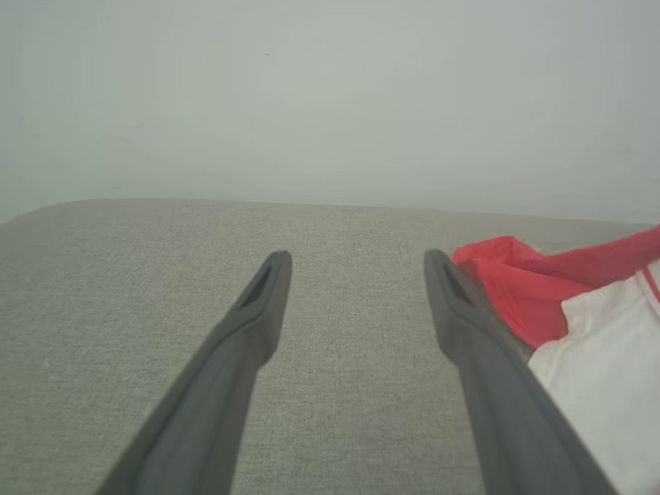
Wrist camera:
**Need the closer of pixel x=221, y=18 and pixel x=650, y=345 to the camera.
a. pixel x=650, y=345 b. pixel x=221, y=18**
a

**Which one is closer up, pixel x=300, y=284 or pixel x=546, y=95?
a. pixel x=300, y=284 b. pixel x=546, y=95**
a

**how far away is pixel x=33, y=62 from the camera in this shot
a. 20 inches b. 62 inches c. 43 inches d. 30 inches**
a

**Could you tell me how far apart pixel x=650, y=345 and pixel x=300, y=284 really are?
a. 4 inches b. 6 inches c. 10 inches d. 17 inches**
c

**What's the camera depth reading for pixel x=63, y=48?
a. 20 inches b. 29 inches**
a

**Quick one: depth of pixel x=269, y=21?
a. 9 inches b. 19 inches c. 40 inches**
b

